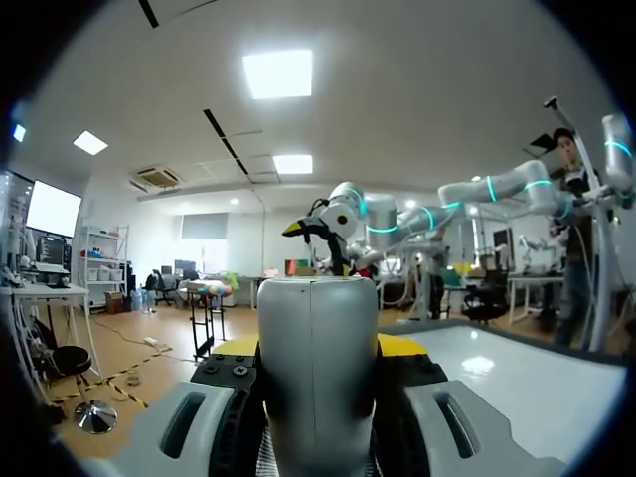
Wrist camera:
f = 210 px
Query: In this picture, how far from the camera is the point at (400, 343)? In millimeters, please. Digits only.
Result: 89
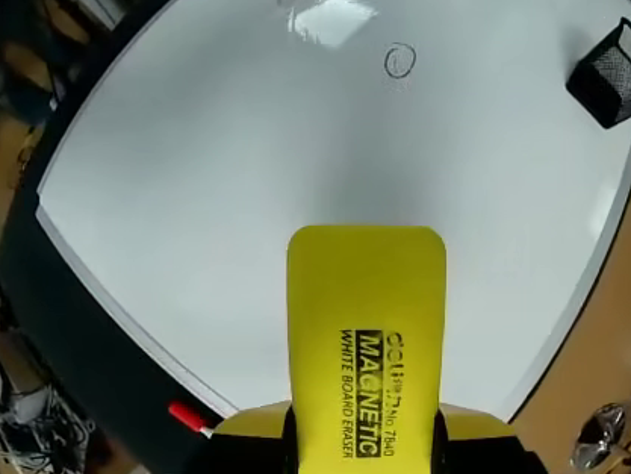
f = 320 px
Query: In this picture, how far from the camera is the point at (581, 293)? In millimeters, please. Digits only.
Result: 219
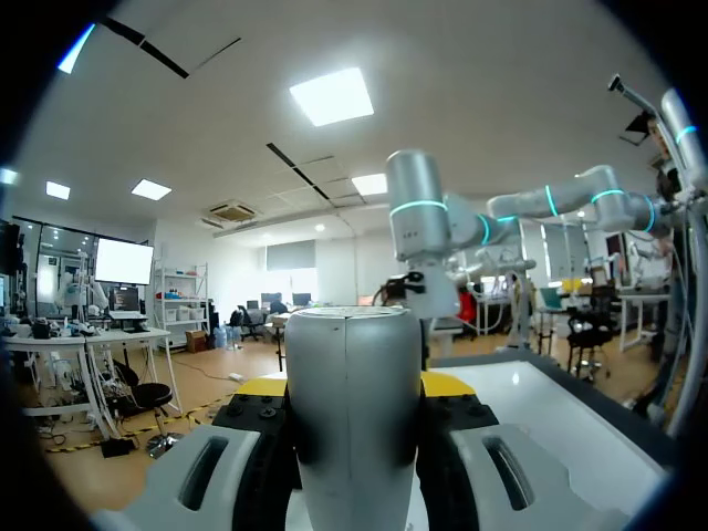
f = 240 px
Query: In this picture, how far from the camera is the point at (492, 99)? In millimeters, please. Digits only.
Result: 1435
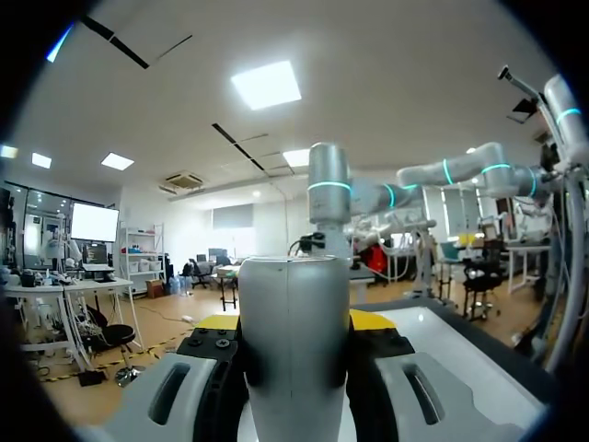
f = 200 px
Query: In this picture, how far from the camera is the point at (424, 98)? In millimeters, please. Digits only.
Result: 1607
